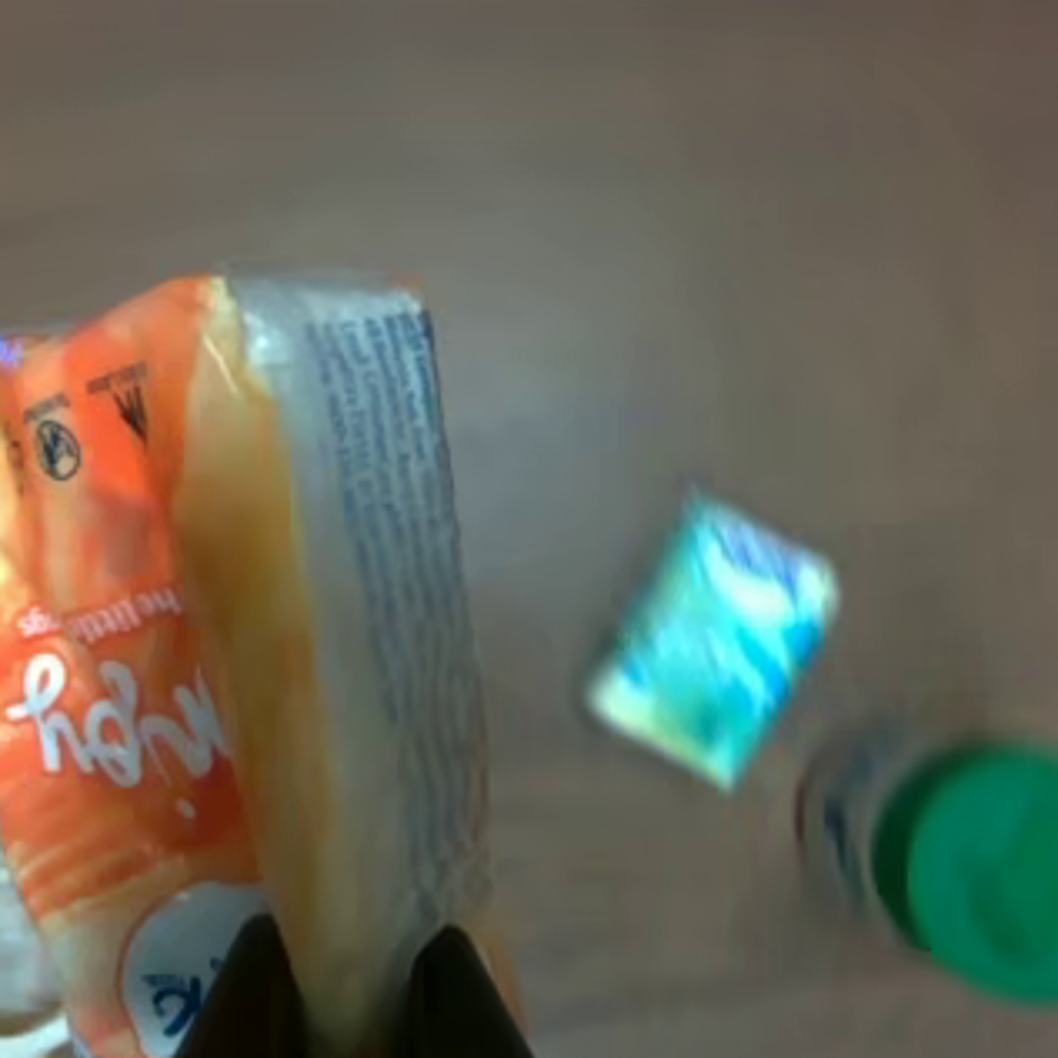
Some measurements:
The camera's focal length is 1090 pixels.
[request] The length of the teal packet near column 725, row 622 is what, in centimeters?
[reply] 7.4cm, roughly.
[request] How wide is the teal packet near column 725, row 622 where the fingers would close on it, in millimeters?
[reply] Somewhere near 50mm.
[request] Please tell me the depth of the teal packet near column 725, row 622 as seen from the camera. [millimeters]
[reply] That's 329mm.
